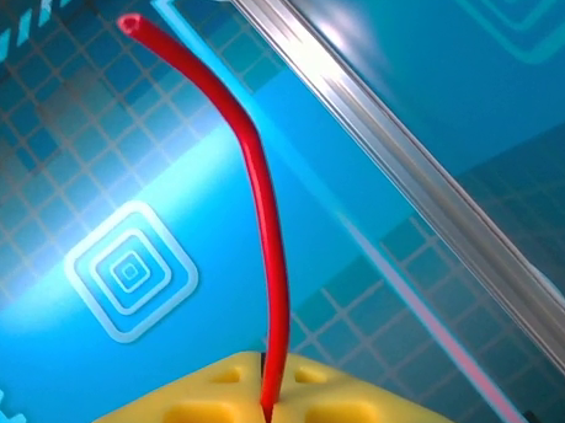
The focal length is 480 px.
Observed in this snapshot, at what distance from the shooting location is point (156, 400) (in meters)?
0.072

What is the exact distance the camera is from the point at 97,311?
48.7 cm

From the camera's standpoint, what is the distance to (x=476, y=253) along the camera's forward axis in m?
0.438

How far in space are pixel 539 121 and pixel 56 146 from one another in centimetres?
44.9

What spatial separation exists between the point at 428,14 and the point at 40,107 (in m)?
0.416

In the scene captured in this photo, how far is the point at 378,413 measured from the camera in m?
0.070

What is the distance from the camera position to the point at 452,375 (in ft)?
1.486

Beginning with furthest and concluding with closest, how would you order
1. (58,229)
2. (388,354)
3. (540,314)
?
1. (58,229)
2. (388,354)
3. (540,314)

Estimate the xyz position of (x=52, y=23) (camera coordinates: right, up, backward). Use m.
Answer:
(-0.250, 0.204, -0.506)

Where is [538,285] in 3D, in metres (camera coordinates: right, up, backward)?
(0.215, -0.062, -0.413)

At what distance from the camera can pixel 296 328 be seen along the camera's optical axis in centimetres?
46.8

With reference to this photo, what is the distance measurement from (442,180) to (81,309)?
375 mm

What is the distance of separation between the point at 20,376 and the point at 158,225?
0.708 feet

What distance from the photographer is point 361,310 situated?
0.463 m

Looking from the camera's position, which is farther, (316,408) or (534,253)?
(534,253)

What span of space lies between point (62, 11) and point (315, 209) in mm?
348

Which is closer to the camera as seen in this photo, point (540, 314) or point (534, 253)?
point (534, 253)

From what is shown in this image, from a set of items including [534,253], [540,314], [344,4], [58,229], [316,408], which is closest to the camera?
[316,408]

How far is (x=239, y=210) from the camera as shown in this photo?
1.571 feet

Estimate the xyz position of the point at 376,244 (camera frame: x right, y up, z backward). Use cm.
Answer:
(8.9, -3.1, -46.5)

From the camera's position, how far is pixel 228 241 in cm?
47.9

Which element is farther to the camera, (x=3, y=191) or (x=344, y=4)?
(x=3, y=191)

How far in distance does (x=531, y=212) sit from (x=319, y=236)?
0.620 ft
